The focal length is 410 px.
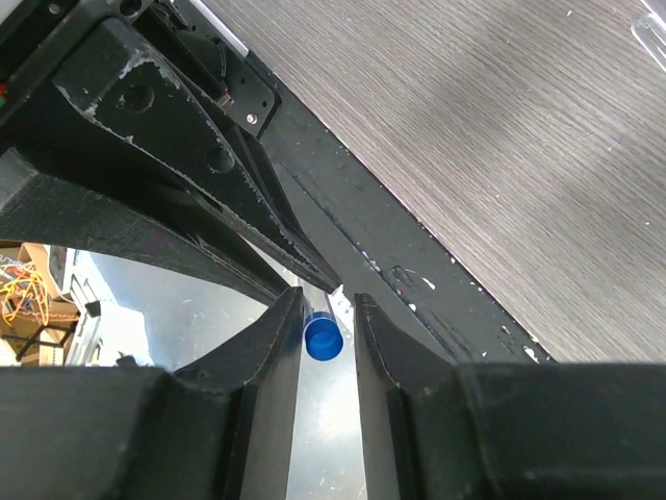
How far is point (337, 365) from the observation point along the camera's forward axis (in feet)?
1.362

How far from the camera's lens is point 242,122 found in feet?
1.419

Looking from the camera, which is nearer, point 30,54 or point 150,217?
point 30,54

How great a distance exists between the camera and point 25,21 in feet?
0.306

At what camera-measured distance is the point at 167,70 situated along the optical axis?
9.9 centimetres

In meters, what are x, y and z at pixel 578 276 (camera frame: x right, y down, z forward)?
(0.169, 0.019, 0.280)

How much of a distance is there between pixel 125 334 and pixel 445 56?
23.73 inches

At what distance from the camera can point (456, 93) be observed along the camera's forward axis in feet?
1.013

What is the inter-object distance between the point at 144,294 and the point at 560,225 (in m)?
0.546

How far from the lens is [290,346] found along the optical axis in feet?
0.346

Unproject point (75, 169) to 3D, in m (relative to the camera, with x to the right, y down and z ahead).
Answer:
(-0.072, -0.022, 0.111)

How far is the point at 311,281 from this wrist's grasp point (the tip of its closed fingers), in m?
0.022

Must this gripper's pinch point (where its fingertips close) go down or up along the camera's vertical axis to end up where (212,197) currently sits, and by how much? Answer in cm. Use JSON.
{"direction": "up", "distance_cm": 3.5}

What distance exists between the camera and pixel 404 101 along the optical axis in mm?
334

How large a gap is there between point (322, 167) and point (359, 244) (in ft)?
0.271

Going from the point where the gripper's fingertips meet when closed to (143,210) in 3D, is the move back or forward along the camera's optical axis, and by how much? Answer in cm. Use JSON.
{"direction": "back", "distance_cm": 2.4}

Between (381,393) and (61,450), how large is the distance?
1.68 inches

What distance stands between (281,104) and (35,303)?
109.57 inches

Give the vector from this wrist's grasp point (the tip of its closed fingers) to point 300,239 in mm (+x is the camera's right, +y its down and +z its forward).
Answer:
(-12, -22, 25)

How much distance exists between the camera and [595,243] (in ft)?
0.890

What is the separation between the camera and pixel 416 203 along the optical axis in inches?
13.45

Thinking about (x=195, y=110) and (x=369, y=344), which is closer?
(x=369, y=344)

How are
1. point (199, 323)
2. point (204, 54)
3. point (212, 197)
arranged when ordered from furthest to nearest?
point (199, 323) > point (204, 54) > point (212, 197)

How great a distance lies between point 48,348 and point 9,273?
21.27 inches

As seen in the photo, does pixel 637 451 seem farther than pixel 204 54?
No

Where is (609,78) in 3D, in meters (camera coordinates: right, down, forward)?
(0.173, -0.107, 0.253)

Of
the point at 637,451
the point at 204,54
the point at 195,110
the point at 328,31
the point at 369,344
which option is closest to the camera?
the point at 637,451
